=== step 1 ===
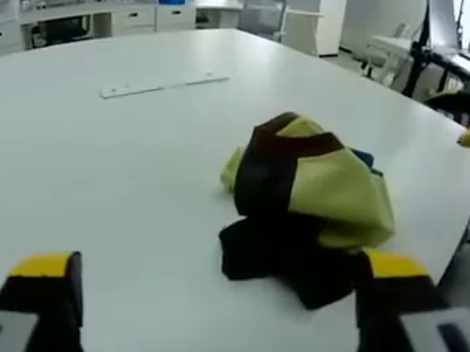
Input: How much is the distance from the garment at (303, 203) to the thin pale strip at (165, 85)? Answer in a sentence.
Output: It's about 44.8 centimeters.
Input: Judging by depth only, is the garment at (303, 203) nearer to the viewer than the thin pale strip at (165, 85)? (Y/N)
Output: Y
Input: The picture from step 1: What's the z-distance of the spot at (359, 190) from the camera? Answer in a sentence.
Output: It's roughly 22.7 centimeters from the lens.
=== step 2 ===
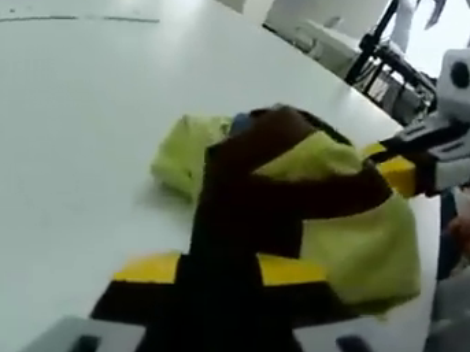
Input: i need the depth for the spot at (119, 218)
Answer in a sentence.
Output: The spot at (119, 218) sits about 16.2 centimeters away.
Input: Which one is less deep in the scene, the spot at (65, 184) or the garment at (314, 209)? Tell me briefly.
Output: The garment at (314, 209).
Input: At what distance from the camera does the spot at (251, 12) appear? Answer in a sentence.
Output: It's 398.0 centimeters away.
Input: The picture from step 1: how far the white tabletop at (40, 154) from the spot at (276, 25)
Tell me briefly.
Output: Best guess: 277.2 centimeters.
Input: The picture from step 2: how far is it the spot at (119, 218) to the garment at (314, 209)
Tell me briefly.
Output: ~11.1 centimeters
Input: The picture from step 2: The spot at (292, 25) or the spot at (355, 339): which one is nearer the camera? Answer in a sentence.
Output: Pretty sure it's the spot at (355, 339).
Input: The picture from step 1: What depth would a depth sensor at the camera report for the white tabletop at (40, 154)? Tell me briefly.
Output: Maybe 33.9 centimeters.
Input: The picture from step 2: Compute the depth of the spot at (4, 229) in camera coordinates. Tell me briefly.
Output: Depth: 11.7 centimeters.
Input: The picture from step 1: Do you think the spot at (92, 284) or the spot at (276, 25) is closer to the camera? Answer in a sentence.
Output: It looks like the spot at (92, 284) is nearer.
